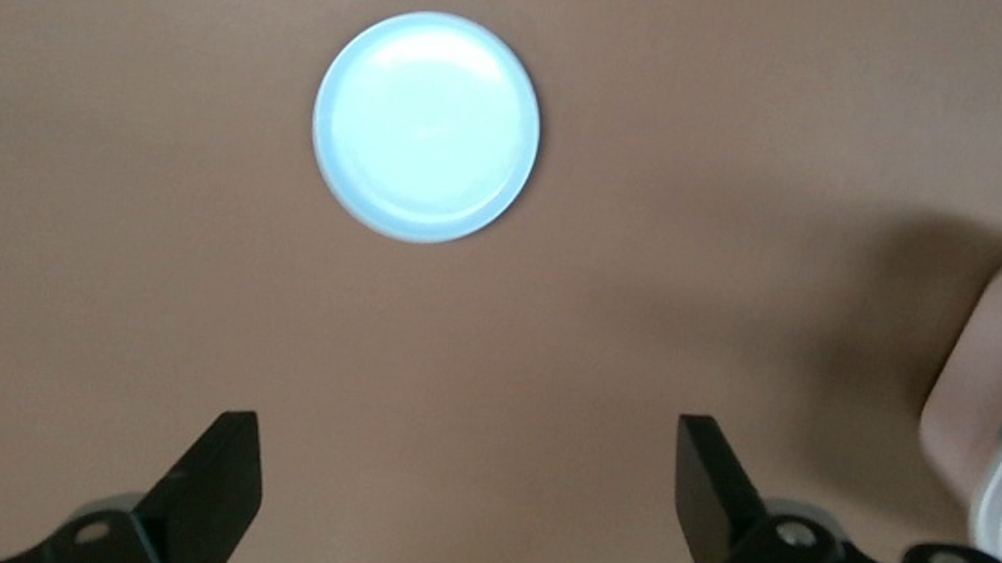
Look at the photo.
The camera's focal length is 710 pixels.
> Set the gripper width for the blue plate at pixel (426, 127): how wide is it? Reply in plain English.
The span of the blue plate at pixel (426, 127) from edge to edge is 18.7 cm.
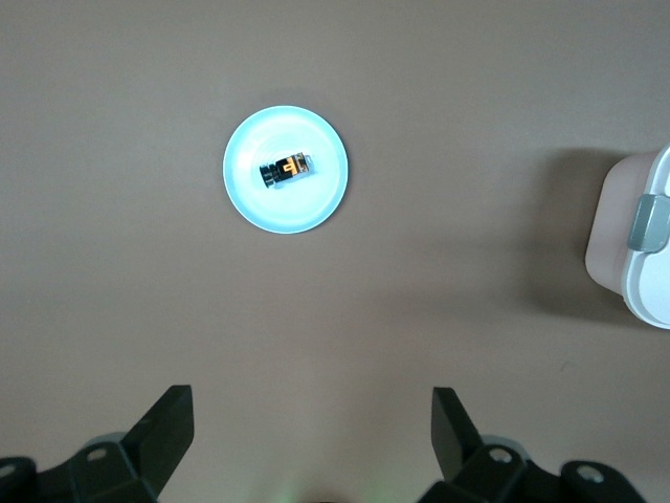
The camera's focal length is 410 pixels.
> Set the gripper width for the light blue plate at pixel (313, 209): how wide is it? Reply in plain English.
The span of the light blue plate at pixel (313, 209) from edge to edge is 18.5 cm.
